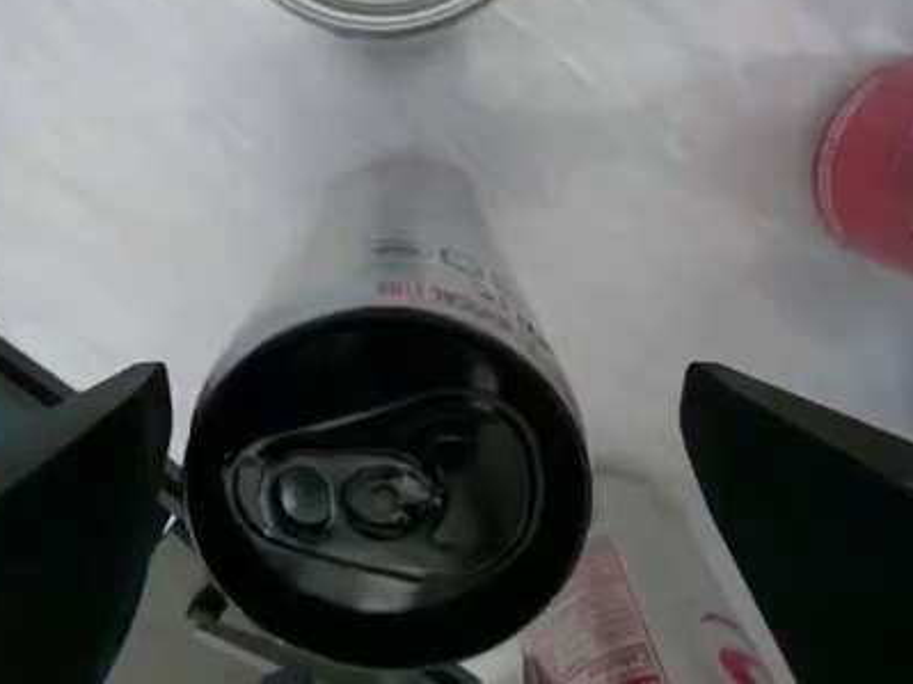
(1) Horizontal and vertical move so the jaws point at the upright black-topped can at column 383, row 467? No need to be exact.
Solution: left: 1 cm / down: 0 cm
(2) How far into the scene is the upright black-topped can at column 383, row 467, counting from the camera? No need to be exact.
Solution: 10 cm
